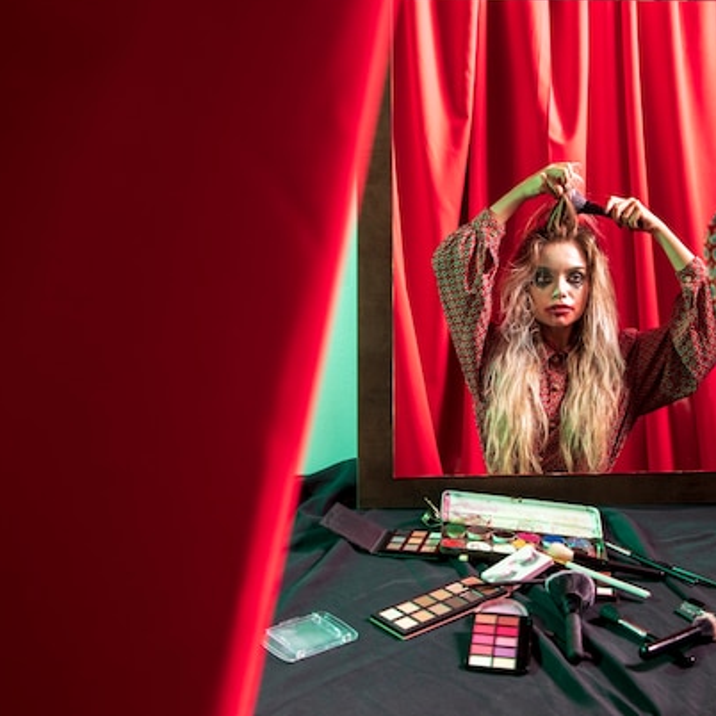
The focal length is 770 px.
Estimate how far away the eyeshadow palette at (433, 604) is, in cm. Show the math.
Edges: (389, 634), (514, 586)
Actual size parallel to the image plane ≈ 19.6 cm
Apparent size = √((514 - 389)² + (634 - 586)²) = 134 px
Depth = focal length · actual size / apparent size = 770 · 19.6 / 134 = 112.6 cm
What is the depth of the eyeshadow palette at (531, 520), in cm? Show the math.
Edges: (439, 503), (603, 534)
Actual size parallel to the image plane ≈ 30.4 cm
Apparent size = √((603 - 439)² + (534 - 503)²) = 167 px
Depth = focal length · actual size / apparent size = 770 · 30.4 / 167 = 140.2 cm
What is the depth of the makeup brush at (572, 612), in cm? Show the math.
Edges: (560, 571), (586, 658)
Actual size parallel to the image plane ≈ 13.0 cm
Apparent size = √((586 - 560)² + (658 - 571)²) = 91 px
Depth = focal length · actual size / apparent size = 770 · 13.0 / 91 = 110.0 cm
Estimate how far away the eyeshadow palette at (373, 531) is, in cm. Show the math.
Edges: (320, 520), (440, 552)
Actual size parallel to the image plane ≈ 22.8 cm
Apparent size = √((440 - 320)² + (552 - 520)²) = 124 px
Depth = focal length · actual size / apparent size = 770 · 22.8 / 124 = 141.6 cm
